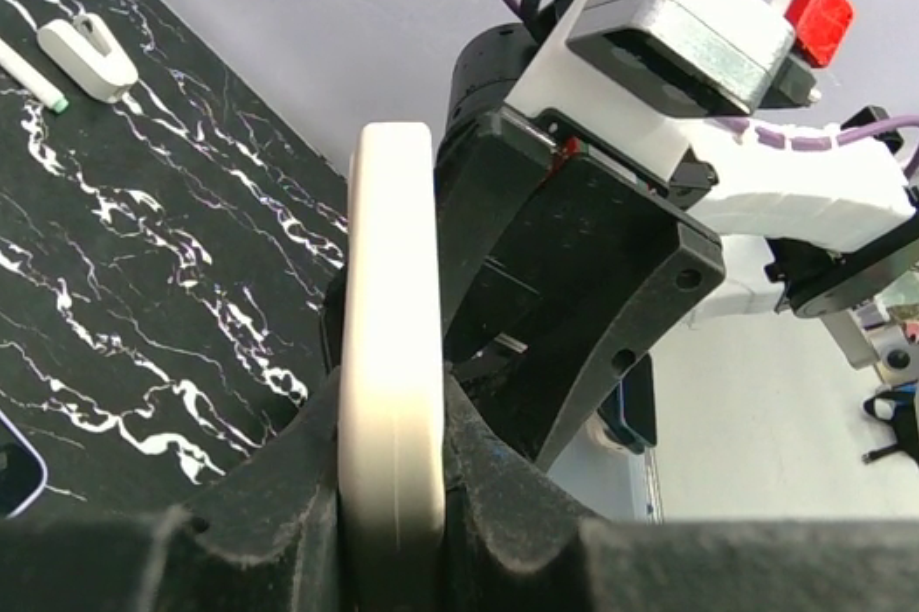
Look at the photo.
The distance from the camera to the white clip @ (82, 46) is 53.5 centimetres.
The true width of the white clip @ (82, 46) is 4.3 centimetres.
